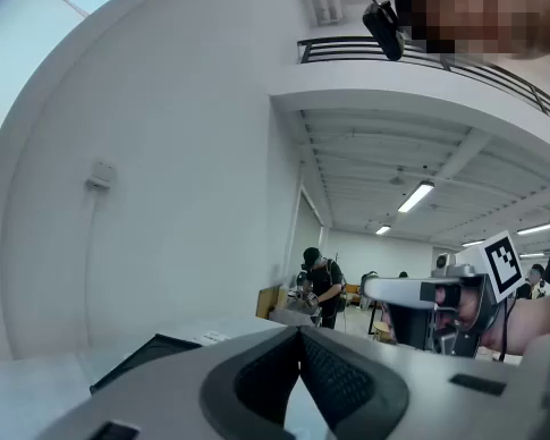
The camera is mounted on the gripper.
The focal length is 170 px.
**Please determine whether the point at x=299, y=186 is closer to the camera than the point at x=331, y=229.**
yes

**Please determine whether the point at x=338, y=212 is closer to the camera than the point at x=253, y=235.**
no

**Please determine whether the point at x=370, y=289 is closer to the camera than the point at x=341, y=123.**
yes

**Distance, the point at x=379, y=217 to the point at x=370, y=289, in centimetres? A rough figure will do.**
approximately 466 cm

